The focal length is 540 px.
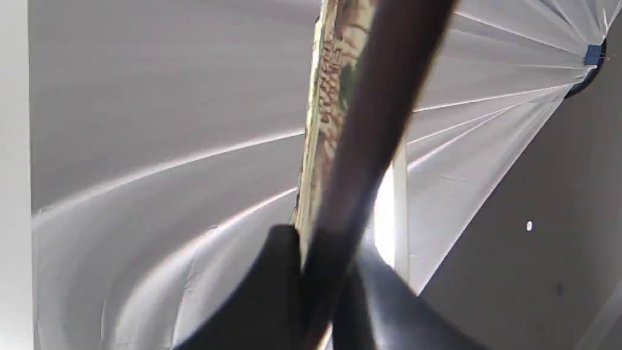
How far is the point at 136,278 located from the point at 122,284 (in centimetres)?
5.8

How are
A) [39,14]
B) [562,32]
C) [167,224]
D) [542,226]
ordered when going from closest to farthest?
[39,14] < [562,32] < [167,224] < [542,226]

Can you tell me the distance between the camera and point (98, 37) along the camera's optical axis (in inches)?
49.21

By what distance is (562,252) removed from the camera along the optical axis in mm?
3510

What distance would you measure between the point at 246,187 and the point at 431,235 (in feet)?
2.038

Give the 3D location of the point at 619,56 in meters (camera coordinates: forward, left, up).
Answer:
(3.001, -1.713, 0.658)

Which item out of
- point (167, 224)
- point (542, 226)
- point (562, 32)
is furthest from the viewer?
point (542, 226)

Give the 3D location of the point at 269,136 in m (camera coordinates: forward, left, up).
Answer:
(1.539, 0.118, 0.109)

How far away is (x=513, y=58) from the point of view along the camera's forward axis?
1459 mm

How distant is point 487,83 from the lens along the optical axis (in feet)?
4.906

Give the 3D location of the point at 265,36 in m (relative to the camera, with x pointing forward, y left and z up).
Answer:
(1.337, 0.115, 0.346)

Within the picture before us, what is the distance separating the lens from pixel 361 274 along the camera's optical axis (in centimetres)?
9.4

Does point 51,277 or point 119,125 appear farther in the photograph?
point 51,277

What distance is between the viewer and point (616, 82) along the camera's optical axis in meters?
3.072

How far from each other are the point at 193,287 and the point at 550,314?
8.848ft

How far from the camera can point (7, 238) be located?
0.644 metres

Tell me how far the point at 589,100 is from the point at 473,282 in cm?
138.2

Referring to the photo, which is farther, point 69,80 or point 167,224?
point 167,224

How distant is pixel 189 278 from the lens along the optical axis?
1850 mm

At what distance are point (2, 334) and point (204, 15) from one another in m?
0.813

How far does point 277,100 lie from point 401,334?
4.640 feet

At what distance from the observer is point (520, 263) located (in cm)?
359.4
